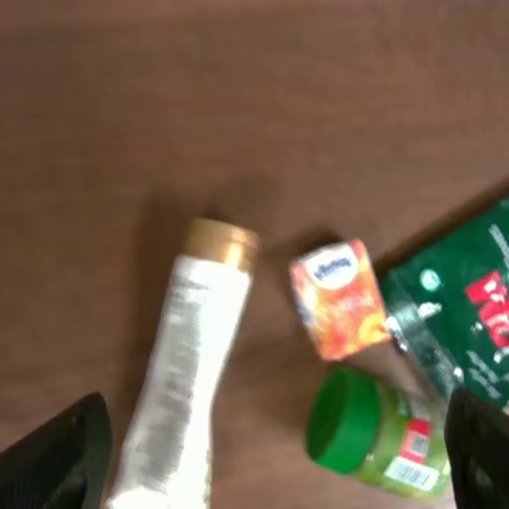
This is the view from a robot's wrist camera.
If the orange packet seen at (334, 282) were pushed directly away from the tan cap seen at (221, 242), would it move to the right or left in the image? Right.
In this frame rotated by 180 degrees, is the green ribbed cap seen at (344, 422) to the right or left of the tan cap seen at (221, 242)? Left.
